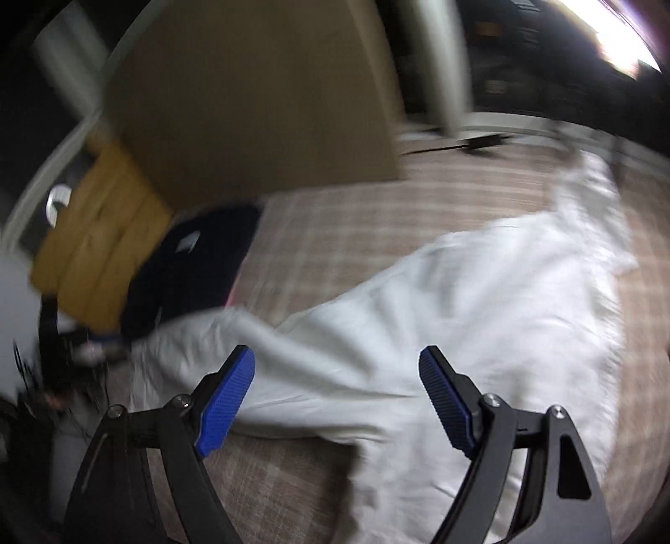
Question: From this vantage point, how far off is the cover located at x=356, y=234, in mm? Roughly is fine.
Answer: It's about 294 mm away.

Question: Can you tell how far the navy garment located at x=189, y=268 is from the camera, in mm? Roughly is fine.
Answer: Around 345 mm.

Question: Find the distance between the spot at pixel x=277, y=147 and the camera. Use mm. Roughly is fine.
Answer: 340 mm from the camera.

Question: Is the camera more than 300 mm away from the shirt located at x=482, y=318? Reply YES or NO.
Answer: NO

